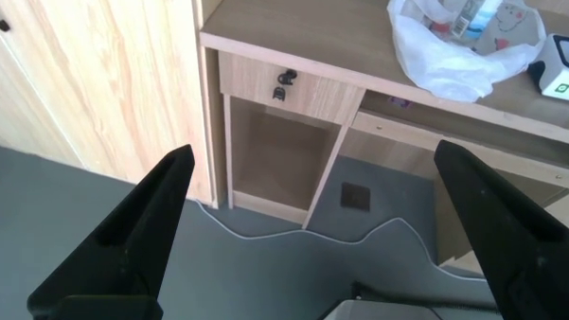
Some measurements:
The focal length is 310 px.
**is the spot at (325, 123) behind the spot at (509, 120) depth-wise
(Y/N)**
Y

**Identify the one closer to the camera: the spot at (470, 130) or the spot at (375, 249).**
Of the spot at (470, 130) and the spot at (375, 249), nearest the camera position is the spot at (470, 130).

**What is the true 3D distance from the spot at (539, 156) to the spot at (464, 122)? (Unit: meters) Roughly is fine.**
Taking depth into account, the spot at (539, 156) and the spot at (464, 122) are 0.16 meters apart.

**Find which of the spot at (539, 156) and the spot at (171, 129) lies farther from the camera.**
Of the spot at (539, 156) and the spot at (171, 129), the one with the larger depth is the spot at (171, 129).

**Please determine how far apart the spot at (470, 130) and the spot at (325, 123) are. (Unit: meters) Roughly is fine.**
A string stretched from the spot at (470, 130) to the spot at (325, 123) would measure 0.63 meters.

**At what distance from the camera does the spot at (464, 122) appear? (Unit: meters) Roughly is fine.**
In this image, the depth of the spot at (464, 122) is roughly 0.66 meters.

**Please determine how far apart the spot at (375, 249) and the spot at (171, 129) are. (Unit: meters) Roughly is fine.**
From the spot at (375, 249) to the spot at (171, 129) it is 0.79 meters.

